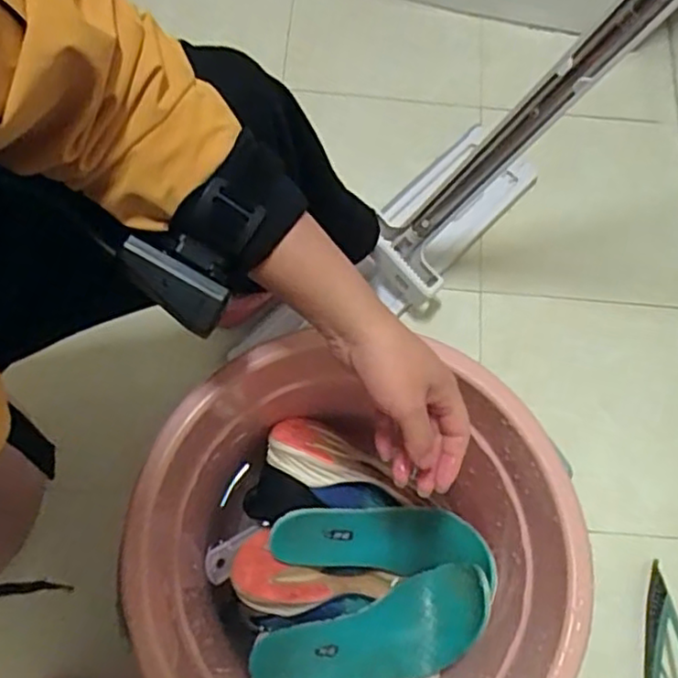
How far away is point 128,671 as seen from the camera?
0.70 meters

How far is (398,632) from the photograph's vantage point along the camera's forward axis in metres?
0.60

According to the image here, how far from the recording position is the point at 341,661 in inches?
23.07

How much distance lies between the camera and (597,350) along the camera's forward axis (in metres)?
0.84

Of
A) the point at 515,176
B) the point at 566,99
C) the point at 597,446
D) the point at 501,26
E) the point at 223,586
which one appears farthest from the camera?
the point at 501,26

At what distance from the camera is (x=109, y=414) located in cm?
81.2

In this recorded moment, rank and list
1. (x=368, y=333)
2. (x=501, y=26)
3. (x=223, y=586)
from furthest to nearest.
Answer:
(x=501, y=26)
(x=223, y=586)
(x=368, y=333)

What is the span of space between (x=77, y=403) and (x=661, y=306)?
0.76 metres

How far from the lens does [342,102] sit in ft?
3.31

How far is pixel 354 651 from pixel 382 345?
339mm

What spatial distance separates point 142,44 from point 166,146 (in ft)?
0.18

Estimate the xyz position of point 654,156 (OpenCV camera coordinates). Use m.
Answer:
(0.464, -0.268, 0.961)

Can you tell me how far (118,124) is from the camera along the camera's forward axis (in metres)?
0.35

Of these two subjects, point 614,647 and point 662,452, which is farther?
point 662,452

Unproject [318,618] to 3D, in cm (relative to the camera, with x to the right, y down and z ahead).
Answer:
(-1.8, 25.4, 59.9)

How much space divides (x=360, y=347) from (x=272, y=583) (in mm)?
298

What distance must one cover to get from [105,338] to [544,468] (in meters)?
0.56

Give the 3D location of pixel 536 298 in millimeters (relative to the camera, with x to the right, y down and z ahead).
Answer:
(265, -54, 878)

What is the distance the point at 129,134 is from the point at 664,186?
2.729 feet

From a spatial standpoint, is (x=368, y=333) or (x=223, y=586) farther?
(x=223, y=586)

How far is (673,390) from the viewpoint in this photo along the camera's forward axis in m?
0.83

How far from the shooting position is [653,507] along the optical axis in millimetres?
780

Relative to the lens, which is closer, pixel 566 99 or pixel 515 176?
pixel 566 99
